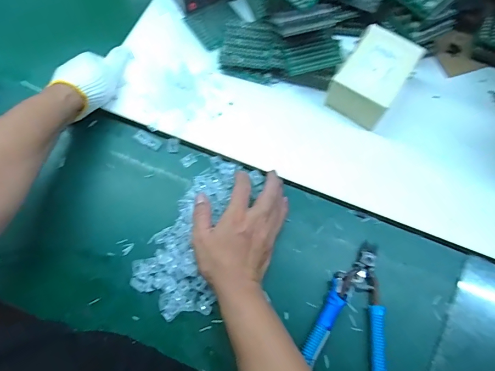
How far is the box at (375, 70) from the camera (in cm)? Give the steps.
Endpoints: (398, 35), (344, 116)
True size ≈ 14.8 cm
Size in the image = √((398 − 344)² + (116 − 35)²) = 97 px
Focal length ≈ 360 px
Distance = focal length × true size / size in the image = 360 × 14.8 / 97 = 54.9 cm
